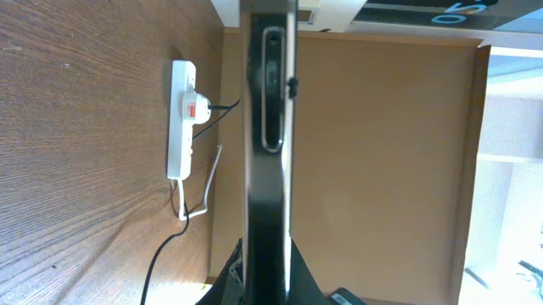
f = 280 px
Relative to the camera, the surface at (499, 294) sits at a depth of 2186 millimetres.
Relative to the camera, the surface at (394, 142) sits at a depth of 832 millimetres.
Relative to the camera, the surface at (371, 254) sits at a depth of 854 millimetres.
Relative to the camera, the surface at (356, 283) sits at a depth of 853 millimetres.
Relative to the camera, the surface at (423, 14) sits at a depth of 789 millimetres.
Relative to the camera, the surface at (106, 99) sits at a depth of 298 millimetres.
